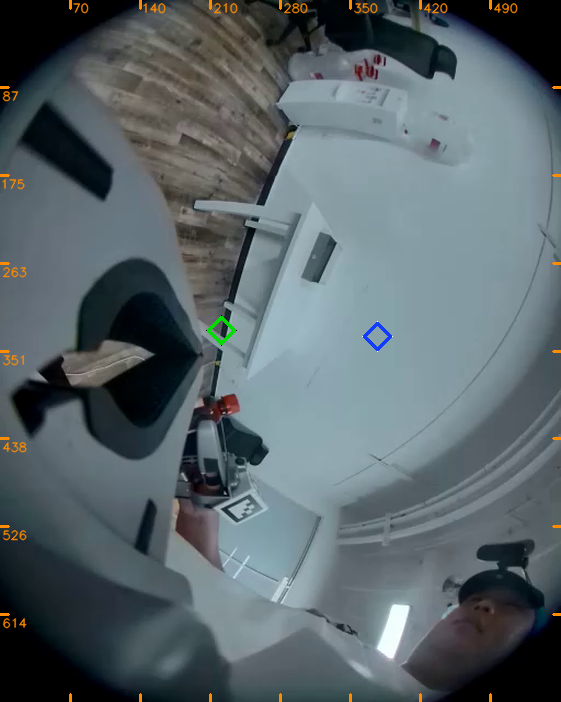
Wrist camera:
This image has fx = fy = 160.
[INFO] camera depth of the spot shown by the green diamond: 61.9 inches
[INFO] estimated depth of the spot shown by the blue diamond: 39.2 inches
